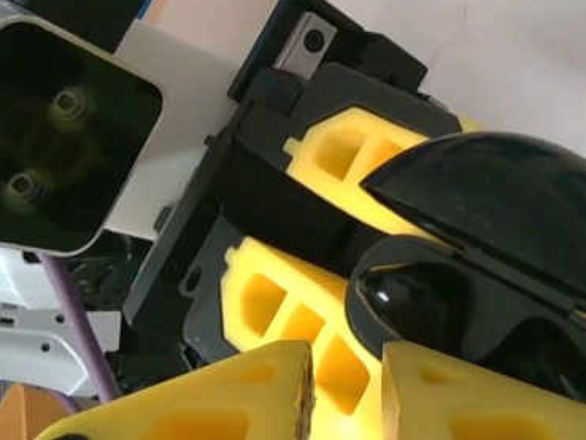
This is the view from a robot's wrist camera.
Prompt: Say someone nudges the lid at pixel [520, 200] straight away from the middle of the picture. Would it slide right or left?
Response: right

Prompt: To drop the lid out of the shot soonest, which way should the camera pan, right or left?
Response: left

